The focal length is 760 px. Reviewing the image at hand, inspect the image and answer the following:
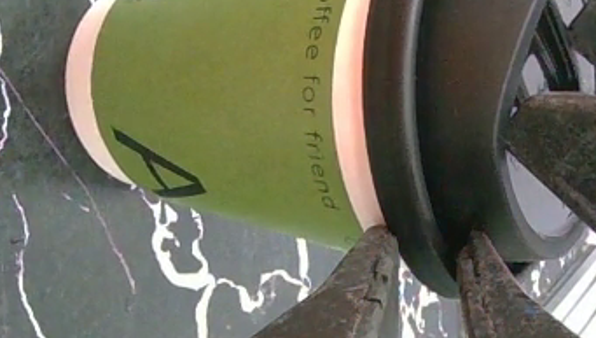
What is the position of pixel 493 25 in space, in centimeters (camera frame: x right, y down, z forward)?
(3.4, -2.5, 12.8)

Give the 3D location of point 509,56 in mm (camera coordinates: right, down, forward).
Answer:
(36, -19, 125)

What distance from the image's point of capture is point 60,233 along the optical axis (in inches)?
8.30

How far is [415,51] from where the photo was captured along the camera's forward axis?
13.0cm

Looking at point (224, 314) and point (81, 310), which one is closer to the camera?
point (81, 310)

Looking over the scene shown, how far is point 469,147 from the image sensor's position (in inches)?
5.08

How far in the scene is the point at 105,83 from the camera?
0.605 ft

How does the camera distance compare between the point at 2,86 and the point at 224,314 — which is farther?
the point at 224,314

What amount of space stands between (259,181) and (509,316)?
0.235 ft

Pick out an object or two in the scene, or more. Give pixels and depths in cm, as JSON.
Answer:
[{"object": "black lid", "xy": [458, 63], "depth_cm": 12.9}, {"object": "takeout coffee", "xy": [233, 104], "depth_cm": 15.3}]

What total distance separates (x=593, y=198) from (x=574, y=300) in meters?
0.470

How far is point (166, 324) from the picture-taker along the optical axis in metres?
0.241

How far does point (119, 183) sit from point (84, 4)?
0.049 metres

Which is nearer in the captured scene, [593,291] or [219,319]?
[219,319]

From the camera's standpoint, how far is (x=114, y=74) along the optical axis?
18.2 cm

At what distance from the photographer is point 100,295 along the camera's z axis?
22.2cm

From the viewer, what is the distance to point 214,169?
0.164 metres

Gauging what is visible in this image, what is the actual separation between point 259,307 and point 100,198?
0.259 feet
